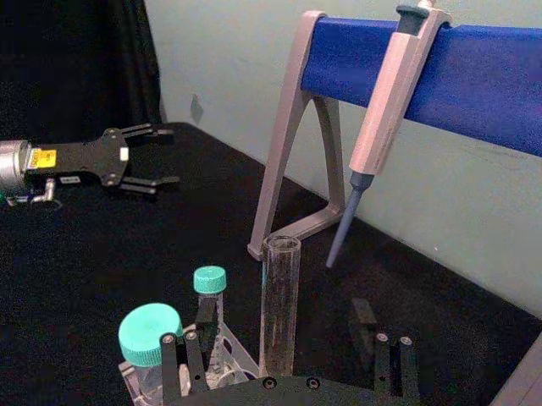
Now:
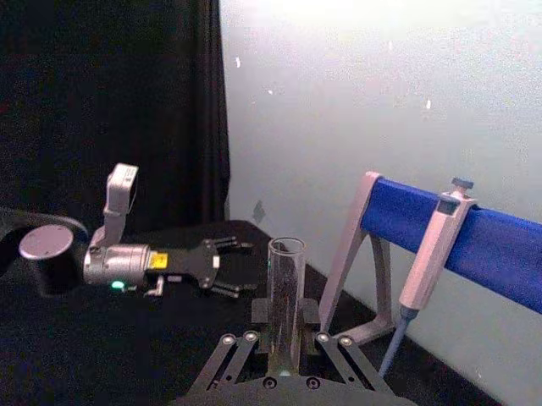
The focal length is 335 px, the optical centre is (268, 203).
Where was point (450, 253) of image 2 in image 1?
[412, 94]
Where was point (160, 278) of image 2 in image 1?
[49, 181]
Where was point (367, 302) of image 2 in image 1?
[321, 192]
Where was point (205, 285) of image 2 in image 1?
[110, 182]
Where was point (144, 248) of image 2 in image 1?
[18, 144]
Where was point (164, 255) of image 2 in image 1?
[52, 152]
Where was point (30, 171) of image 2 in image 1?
out of view
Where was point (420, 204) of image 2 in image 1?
[374, 37]
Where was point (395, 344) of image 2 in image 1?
[344, 226]
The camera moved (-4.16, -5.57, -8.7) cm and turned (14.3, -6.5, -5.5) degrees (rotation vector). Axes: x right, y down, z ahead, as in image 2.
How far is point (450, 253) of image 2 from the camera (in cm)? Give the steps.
Match in image 1: (412, 94)
Lens distortion: small
Without the rotation = (412, 94) rotated by (-14.3, 6.5, 5.5) degrees = (458, 194)
Disparity in y = 194 − 253 = -59 px
Pixels from centre = 194 − 203 = -9 px
Depth = (focal length × move down − pixels from centre × move ahead) / disparity = (335 × (-5.57) − (-9) × (-8.7)) / (-59) = (-1865.95 − 78.3) / (-59) = -1944.25 / (-59) = 33.0 cm
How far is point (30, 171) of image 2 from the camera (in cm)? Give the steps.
Match in image 1: out of view, so can't triangulate
Depth ≈ 85.4 cm
